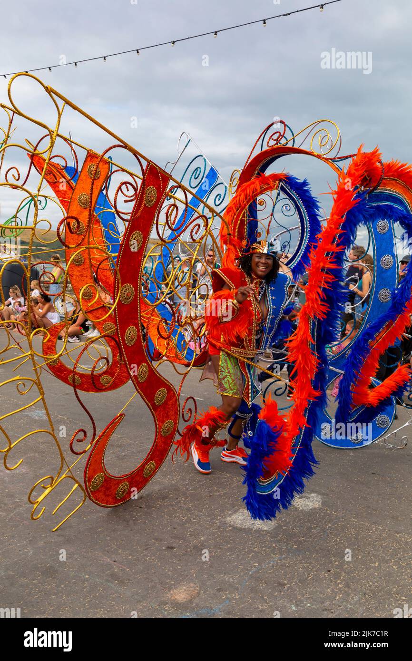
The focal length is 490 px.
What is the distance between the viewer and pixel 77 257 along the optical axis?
3867mm

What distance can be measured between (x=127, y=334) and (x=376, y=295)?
2.21m

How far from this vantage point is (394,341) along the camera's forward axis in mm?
3740

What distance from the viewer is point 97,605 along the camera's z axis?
2.18m

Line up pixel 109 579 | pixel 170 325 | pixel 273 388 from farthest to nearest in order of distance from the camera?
pixel 273 388, pixel 170 325, pixel 109 579

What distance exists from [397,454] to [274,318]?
5.94 ft

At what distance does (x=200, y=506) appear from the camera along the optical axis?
314 centimetres

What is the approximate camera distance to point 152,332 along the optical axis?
5156 mm

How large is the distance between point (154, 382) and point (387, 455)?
2.34 m

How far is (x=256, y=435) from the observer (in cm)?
242

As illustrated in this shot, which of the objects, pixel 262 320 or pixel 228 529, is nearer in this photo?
pixel 228 529

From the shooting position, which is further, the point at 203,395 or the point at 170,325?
the point at 203,395

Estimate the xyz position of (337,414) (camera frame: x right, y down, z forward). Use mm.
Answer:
(1020, 651, 3785)

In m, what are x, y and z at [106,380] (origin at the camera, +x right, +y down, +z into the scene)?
(-0.80, 0.40, 3.93)

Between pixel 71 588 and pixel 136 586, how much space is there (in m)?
0.30

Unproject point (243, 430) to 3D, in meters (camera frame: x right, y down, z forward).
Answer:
(0.30, 0.81, 3.98)

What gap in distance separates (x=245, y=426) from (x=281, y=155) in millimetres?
2043

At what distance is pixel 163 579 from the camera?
238 centimetres

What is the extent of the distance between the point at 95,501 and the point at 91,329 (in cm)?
719

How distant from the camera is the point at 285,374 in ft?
25.1

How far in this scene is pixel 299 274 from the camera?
3557 millimetres

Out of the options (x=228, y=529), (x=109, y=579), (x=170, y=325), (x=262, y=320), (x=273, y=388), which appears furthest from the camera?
(x=273, y=388)

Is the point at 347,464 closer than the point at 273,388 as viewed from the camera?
Yes
